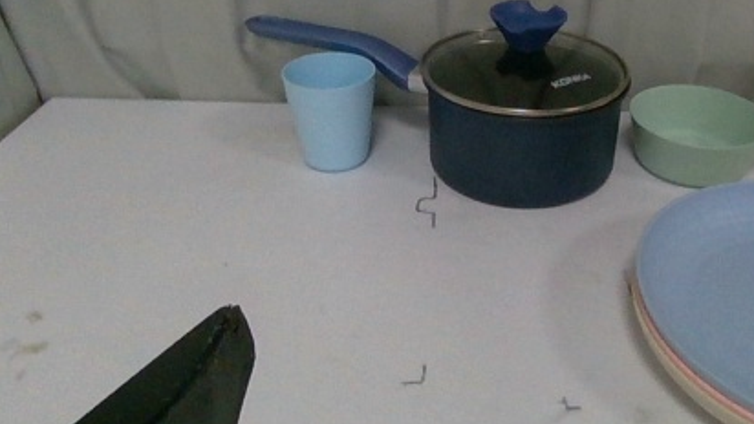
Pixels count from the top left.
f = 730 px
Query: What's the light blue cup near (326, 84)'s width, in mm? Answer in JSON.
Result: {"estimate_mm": 63}
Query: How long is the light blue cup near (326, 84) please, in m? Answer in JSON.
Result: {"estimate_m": 0.103}
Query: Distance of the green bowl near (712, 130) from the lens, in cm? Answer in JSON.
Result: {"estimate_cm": 67.0}
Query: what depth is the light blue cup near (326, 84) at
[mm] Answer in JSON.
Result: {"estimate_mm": 630}
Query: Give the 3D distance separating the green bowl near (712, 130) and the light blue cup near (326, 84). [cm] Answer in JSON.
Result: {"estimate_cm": 35.1}
